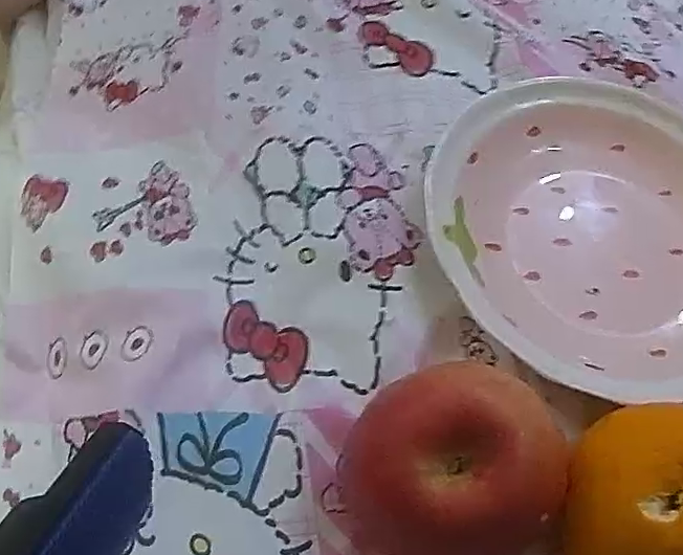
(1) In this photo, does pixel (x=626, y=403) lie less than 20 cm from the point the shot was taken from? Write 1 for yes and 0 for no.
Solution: 0
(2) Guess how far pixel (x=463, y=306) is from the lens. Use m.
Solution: ~0.296 m
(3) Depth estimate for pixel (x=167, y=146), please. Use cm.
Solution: ~34.1 cm
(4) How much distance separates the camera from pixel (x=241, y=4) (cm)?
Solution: ~39.7 cm
